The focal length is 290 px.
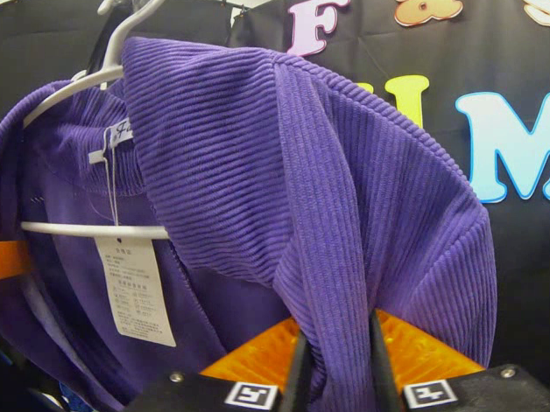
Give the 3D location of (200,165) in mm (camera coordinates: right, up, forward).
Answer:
(-29, 17, 106)

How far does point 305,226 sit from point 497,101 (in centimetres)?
76.6

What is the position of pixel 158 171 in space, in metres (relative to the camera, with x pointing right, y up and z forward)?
(-0.049, 0.015, 0.109)

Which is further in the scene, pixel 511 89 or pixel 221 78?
pixel 511 89

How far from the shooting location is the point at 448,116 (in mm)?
627

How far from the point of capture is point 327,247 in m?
0.10

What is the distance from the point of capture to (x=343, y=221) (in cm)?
9.8

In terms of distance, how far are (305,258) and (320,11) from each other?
3.718ft

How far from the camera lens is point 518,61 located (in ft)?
1.45

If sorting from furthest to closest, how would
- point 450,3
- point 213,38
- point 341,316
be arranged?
point 213,38 > point 450,3 > point 341,316

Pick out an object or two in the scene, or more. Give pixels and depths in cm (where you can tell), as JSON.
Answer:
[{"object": "sweater", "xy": [269, 195], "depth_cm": 11.0}, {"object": "paper tag", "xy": [136, 291]}]

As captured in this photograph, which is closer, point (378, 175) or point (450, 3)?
point (378, 175)

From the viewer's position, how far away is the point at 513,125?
497 mm

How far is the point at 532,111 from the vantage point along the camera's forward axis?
17.89 inches

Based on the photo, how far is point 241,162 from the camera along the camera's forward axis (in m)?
0.11

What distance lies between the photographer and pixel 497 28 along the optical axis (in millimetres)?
452

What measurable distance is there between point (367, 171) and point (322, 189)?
22mm

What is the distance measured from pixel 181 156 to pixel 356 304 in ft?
0.31
